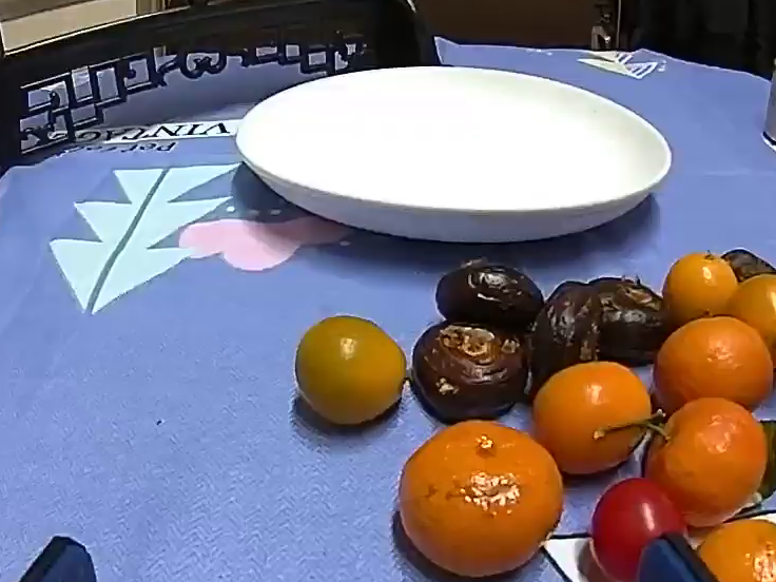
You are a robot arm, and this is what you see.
Compared with 3 centimetres, is the mandarin at pixel (483, 488) wider? True or false?
True

Horizontal direction for moving the white plate at pixel (460, 155) to the red cherry tomato at pixel (635, 512)? (left/right)
Right

Image-space vertical direction needed to move the white plate at pixel (460, 155) onto the red cherry tomato at pixel (635, 512): up or down?
Down

